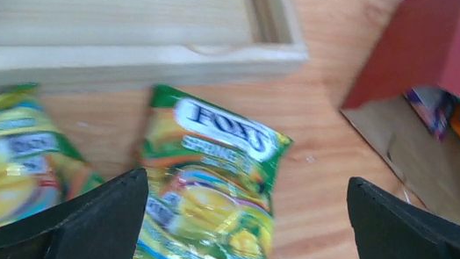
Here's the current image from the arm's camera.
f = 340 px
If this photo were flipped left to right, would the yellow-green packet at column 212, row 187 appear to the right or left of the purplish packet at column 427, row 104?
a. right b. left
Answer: a
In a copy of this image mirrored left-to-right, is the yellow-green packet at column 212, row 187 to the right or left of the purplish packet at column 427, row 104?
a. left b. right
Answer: b
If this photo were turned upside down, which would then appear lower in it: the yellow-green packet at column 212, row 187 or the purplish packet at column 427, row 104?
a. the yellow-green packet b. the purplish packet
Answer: b
